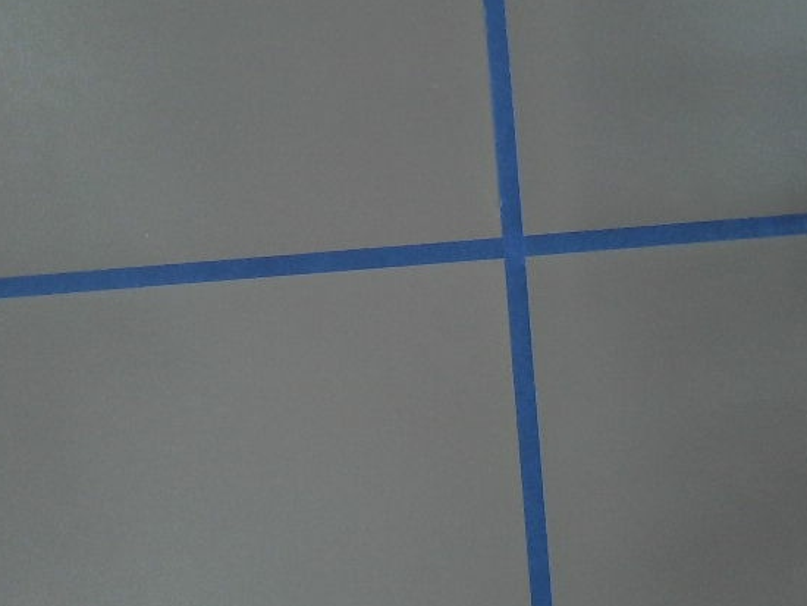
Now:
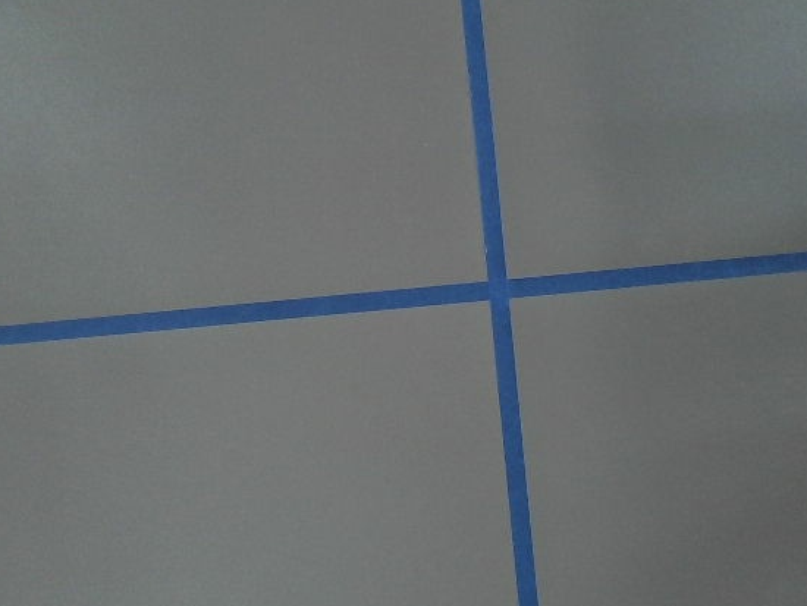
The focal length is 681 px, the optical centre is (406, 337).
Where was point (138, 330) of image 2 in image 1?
[136, 286]
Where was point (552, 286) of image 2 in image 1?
[572, 244]
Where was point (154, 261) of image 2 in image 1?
[152, 214]
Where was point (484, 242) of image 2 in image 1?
[500, 196]
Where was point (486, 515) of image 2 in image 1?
[496, 485]
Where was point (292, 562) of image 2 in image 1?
[294, 529]
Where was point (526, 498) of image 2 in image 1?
[538, 467]
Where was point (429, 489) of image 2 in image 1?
[436, 456]
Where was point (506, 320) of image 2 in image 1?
[522, 280]
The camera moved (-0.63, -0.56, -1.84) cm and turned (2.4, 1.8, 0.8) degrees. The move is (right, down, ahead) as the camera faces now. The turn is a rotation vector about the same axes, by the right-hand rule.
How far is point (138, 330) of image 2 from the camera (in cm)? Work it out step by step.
In image 1: (136, 286)
Lens distortion: small
With the camera's turn undone = (136, 286) rotated by (-2.4, -1.8, -0.8) degrees = (111, 318)
Disparity in x = 111 - 138 = -27 px
Pixels from centre = 111 - 406 = -295 px
Depth = (focal length * move right - pixels from centre * move ahead) / disparity = (681 * (-0.63) - (-295) * (-1.84)) / (-27) = (-429.03 - 542.8) / (-27) = -971.83 / (-27) = 36.0 cm
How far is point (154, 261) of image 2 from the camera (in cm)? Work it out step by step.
In image 1: (152, 214)
Lens distortion: small
With the camera's turn undone = (152, 214) rotated by (-2.4, -1.8, -0.8) degrees = (128, 246)
Disparity in x = 128 - 154 = -26 px
Pixels from centre = 128 - 406 = -278 px
Depth = (focal length * move right - pixels from centre * move ahead) / disparity = (681 * (-0.63) - (-278) * (-1.84)) / (-26) = (-429.03 - 511.52) / (-26) = -940.55 / (-26) = 36.2 cm
